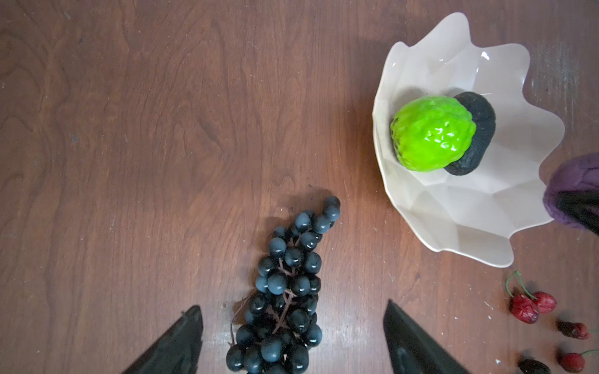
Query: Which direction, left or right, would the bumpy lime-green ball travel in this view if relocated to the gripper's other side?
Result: Left.
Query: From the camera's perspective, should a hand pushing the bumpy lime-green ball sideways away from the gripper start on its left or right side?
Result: Left.
